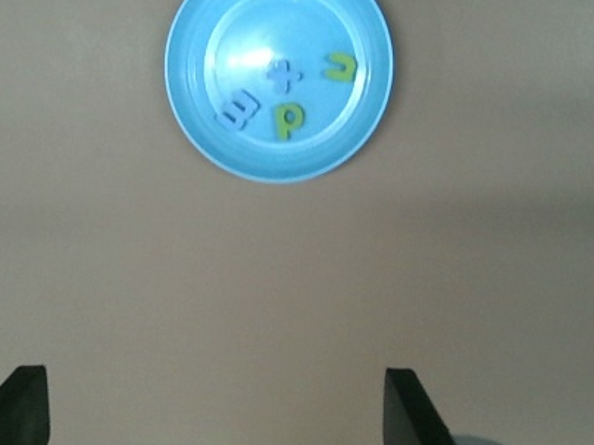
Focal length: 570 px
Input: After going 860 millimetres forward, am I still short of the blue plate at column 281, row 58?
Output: Nope.
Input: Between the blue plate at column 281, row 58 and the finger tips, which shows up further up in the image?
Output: The blue plate at column 281, row 58.
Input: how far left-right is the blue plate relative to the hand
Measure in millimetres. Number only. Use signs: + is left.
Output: -36
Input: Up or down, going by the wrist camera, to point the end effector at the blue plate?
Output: up
